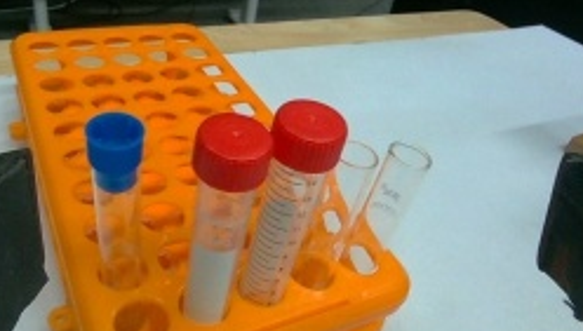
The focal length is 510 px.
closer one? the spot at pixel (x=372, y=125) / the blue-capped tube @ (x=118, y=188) The blue-capped tube @ (x=118, y=188)
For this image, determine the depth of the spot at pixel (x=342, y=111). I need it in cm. 39.5 centimetres
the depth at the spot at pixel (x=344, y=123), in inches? 5.7 inches
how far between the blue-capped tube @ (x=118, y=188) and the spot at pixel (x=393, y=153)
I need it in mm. 92 millimetres
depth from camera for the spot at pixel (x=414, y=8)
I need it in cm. 154.9 centimetres
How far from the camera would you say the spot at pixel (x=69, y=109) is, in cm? 25.4 centimetres
